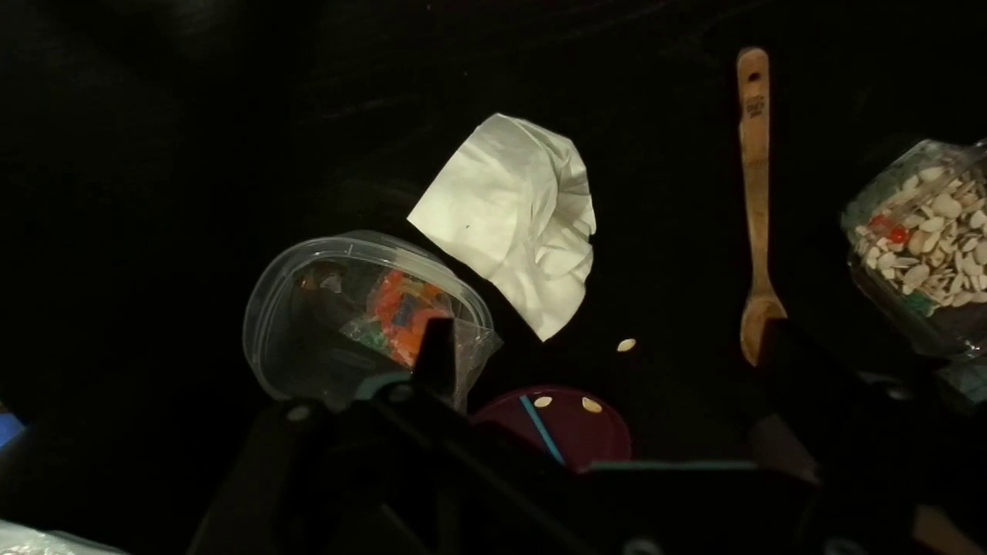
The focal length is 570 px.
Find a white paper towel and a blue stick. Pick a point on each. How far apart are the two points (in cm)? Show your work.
White paper towel: pixel (502, 210), depth ≈ 45.1 cm
Blue stick: pixel (526, 401), depth ≈ 55.2 cm
Gap across the image ≈ 17.6 cm
Depth gap = 55.2 - 45.1 = 10.1 cm
Straight-line distance = sqrt(gap across the image^2 + depth gap^2) = sqrt(17.6^2 + 10.1^2) = 20.3 cm
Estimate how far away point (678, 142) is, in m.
0.438
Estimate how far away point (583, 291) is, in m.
0.461
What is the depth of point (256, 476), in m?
0.091
